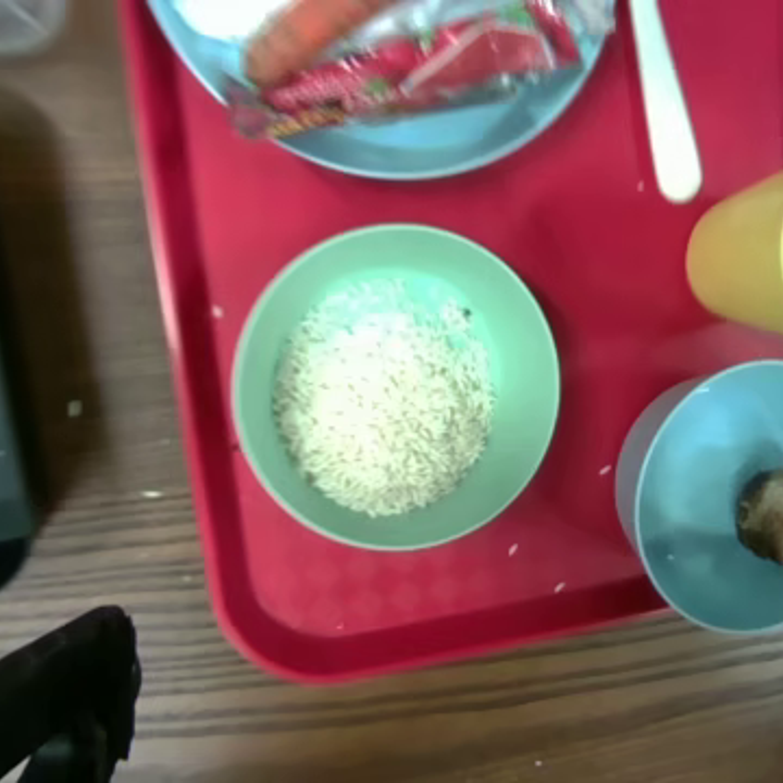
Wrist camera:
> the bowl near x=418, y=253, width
~11.9 cm
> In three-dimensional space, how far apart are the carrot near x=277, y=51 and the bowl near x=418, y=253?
~8.8 cm
